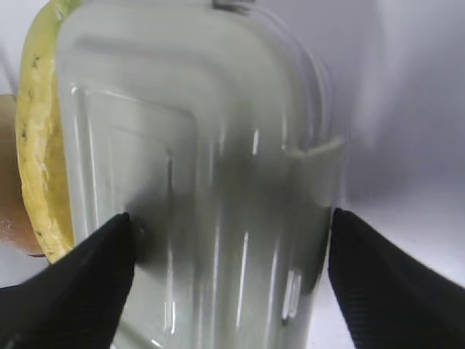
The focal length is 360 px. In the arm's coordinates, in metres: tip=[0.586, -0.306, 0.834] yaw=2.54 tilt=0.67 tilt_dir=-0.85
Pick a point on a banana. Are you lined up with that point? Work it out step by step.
Banana: at (35, 159)
Going straight down, the gripper lands at: (230, 236)
Offset right in the picture ≈ -0.151 m
Offset up in the picture ≈ -0.001 m
Picture right, in the arm's axes = (cos(yaw), sin(yaw)) = (cos(2.54), sin(2.54)) = (-0.824, 0.566)
Picture up, in the arm's axes = (-sin(yaw), cos(yaw)) = (-0.566, -0.824)
Move = offset right × picture right + offset up × picture up = -0.151 × (-0.824, 0.566) + (-0.001) × (-0.566, -0.824) = (0.125, -0.085) m
Goal = tip + move = (0.586, -0.306) + (0.125, -0.085) = (0.711, -0.391) m
Distance to move = √(0.125² + (-0.085)²) = 0.151 m
Lined up (within 0.02 m)? 0.151 ≥ 0.02, so no
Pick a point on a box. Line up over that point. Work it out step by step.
Box: at (218, 145)
Going straight down, the gripper lands at: (230, 236)
Offset right in the picture ≈ 0.010 m (measured parallel to the ground, though from here the point appears left of the landing spot)
Offset up in the picture ≈ 0.036 m
Picture right, in the arm's axes = (cos(yaw), sin(yaw)) = (cos(2.54), sin(2.54)) = (-0.824, 0.566)
Picture up, in the arm's axes = (-sin(yaw), cos(yaw)) = (-0.566, -0.824)
Move = offset right × picture right + offset up × picture up = 0.010 × (-0.824, 0.566) + 0.036 × (-0.566, -0.824) = (-0.029, -0.024) m
Goal = tip + move = (0.586, -0.306) + (-0.029, -0.024) = (0.557, -0.330) m
Distance to move = √((-0.029)² + (-0.024)²) = 0.038 m
Lined up to begin with (within 0.02 m)? 0.038 ≥ 0.02, so no
